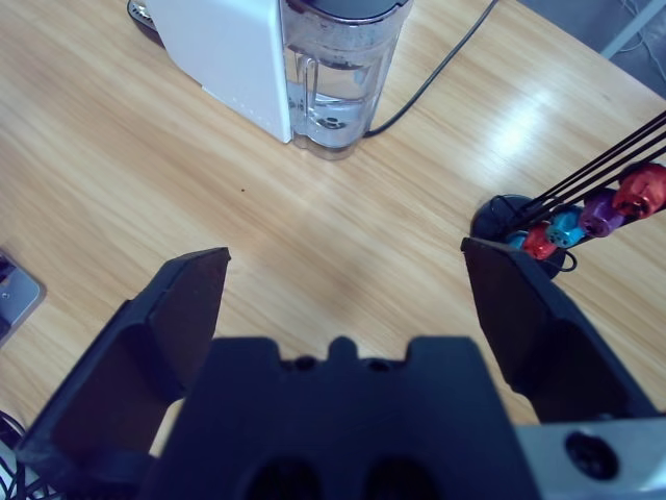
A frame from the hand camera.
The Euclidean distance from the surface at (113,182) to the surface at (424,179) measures 34 cm.
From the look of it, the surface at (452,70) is 41 cm from the camera.
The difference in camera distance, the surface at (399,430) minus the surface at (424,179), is -32 cm.
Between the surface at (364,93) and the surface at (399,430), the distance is 29 cm.
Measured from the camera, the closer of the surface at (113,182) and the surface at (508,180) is the surface at (113,182).
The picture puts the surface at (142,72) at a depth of 36 cm.
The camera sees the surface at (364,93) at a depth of 28 cm.
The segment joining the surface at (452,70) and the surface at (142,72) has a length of 39 cm.
